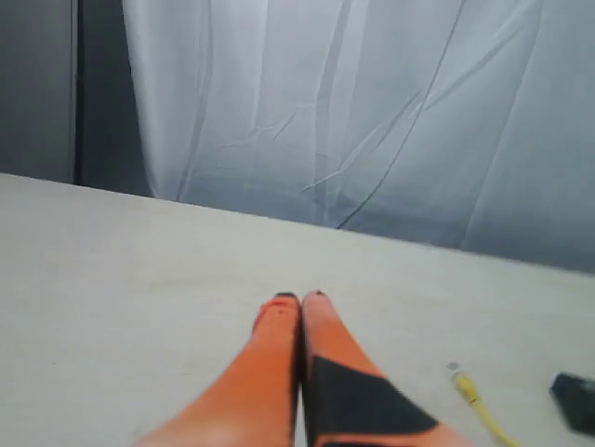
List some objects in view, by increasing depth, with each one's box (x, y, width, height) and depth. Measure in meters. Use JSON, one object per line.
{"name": "black plastic object", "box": [550, 373, 45, 63], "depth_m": 0.439}
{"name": "yellow cable", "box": [448, 363, 72, 84], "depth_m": 0.450}
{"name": "white plastic curtain", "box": [124, 0, 471, 270], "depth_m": 0.751}

